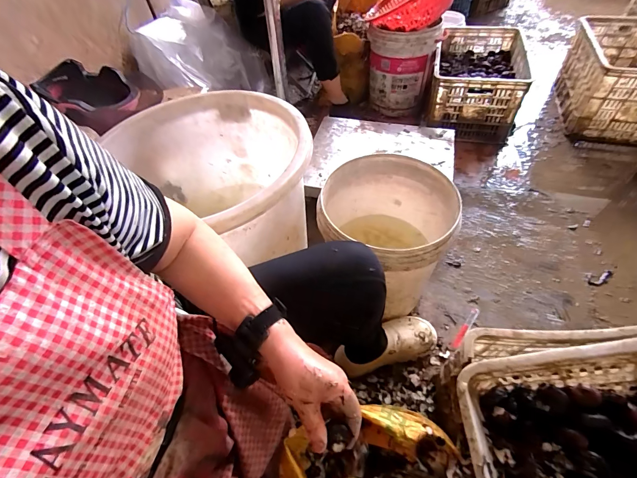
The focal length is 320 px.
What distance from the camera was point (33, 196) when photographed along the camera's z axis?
19.9 centimetres

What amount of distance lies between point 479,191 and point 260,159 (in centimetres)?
82.5

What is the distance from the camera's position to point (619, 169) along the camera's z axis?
54.92 inches

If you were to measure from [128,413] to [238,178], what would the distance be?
777 mm

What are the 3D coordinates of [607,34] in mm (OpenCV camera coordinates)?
(1327, -942, 1492)

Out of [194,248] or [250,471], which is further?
[250,471]

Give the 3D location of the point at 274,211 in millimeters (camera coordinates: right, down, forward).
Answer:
(-83, -51, 612)

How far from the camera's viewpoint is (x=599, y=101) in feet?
4.090

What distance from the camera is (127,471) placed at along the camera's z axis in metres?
0.271

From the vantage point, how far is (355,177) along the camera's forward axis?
821 millimetres

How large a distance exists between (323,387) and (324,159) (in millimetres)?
924

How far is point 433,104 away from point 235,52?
874 mm

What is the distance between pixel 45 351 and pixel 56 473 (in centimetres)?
7.6

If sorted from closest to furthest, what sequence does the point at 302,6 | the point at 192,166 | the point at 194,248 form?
the point at 194,248 → the point at 192,166 → the point at 302,6

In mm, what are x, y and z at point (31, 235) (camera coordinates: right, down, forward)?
(-177, -2, 201)

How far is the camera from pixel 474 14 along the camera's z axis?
226.1cm

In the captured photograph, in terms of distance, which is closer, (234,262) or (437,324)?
(234,262)

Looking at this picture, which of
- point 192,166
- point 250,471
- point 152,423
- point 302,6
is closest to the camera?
point 152,423

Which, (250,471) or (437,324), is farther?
(437,324)

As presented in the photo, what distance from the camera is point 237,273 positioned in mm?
399

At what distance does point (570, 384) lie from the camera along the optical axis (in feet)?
1.581

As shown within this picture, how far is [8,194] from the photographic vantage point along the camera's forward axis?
0.625 ft

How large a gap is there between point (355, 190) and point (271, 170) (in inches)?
9.90
